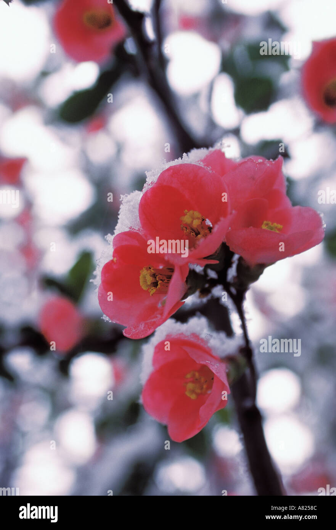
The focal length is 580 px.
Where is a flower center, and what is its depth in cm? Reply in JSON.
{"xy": [195, 225], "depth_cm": 17.0}
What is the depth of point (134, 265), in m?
0.172
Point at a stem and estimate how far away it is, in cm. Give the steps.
Position in the image: (254, 418)
Opposite edges: (230, 289), (265, 494)
Span in the image = √((265 - 230)² + (494 - 289)²) = 208 px
True span ≈ 8.0 cm
Depth = focal length × true span / span in the image = 580 × 8.0 / 208 = 22.3 cm
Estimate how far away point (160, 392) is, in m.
0.190
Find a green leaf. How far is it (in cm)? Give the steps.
Position in the image: (89, 96)
Opposite edges: (63, 120), (122, 66)
Span in the image = √((122 - 63)² + (120 - 66)²) = 80 px
True span ≈ 4.1 cm
Depth = focal length × true span / span in the image = 580 × 4.1 / 80 = 29.7 cm
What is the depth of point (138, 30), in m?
0.259
